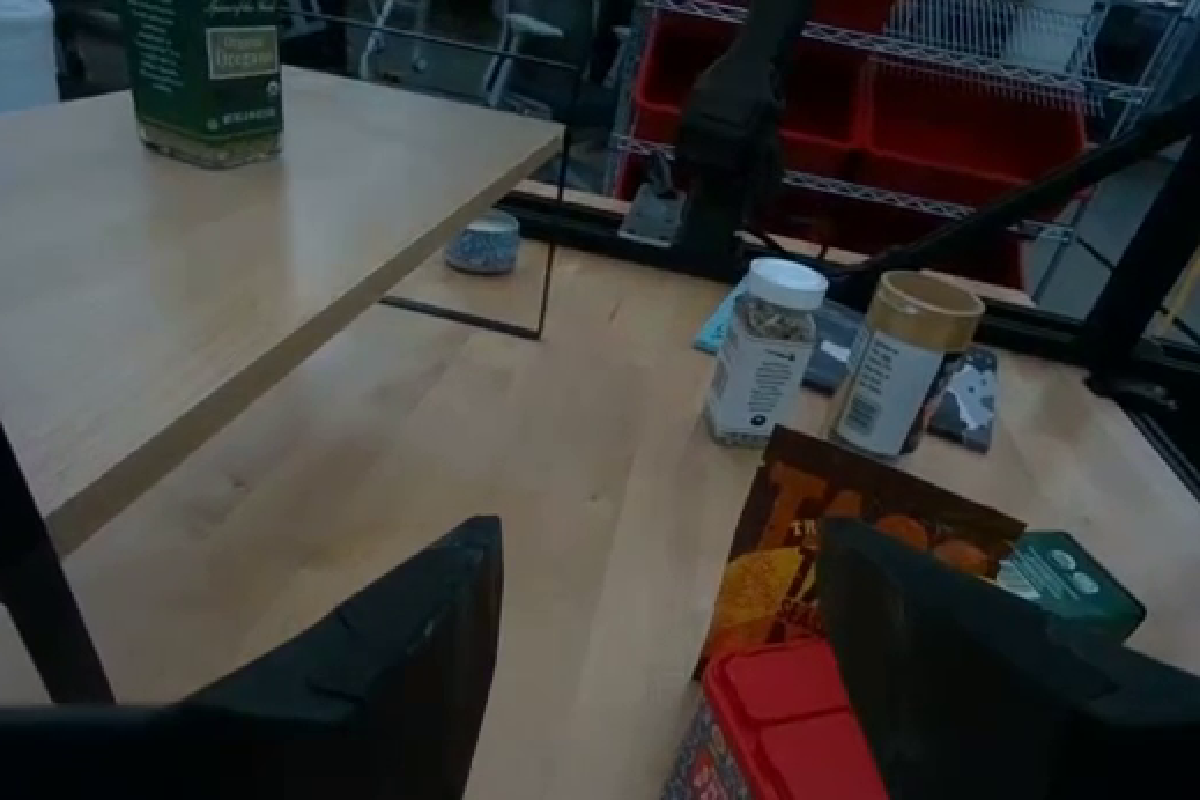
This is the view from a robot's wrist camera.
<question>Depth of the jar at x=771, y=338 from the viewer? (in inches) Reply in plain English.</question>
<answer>From the viewpoint of this photo, the jar at x=771, y=338 is 16.5 in away.</answer>
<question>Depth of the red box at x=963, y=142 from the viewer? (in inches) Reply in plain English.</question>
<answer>From the viewpoint of this photo, the red box at x=963, y=142 is 73.1 in away.</answer>
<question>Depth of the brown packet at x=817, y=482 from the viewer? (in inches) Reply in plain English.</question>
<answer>From the viewpoint of this photo, the brown packet at x=817, y=482 is 9.6 in away.</answer>
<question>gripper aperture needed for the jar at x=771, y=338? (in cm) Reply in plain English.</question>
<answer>A grasp on the jar at x=771, y=338 requires a jaw opening of about 4.9 cm.</answer>
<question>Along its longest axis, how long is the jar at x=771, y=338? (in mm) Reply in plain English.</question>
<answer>At full length, the jar at x=771, y=338 measures close to 112 mm.</answer>
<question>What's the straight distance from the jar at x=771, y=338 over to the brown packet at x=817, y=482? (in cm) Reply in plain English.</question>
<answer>Going straight from the jar at x=771, y=338 to the brown packet at x=817, y=482 covers 18.9 cm.</answer>
